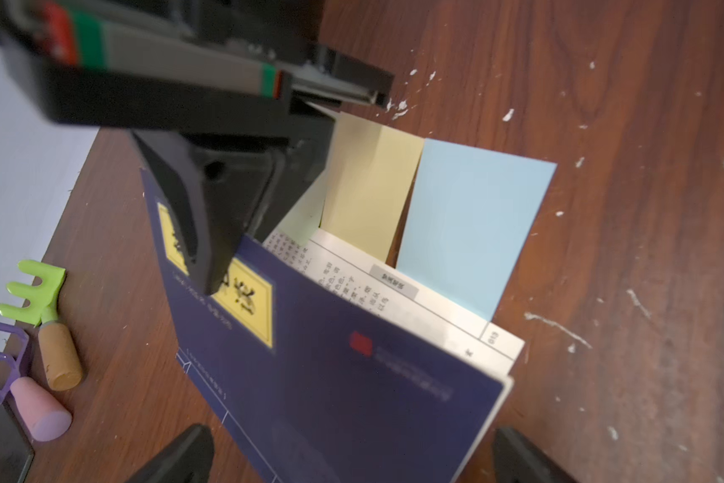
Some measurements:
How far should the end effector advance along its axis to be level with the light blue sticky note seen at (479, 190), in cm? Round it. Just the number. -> 9
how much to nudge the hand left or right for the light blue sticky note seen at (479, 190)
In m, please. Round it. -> 0.07 to the right
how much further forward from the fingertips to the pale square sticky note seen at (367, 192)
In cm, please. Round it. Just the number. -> 11
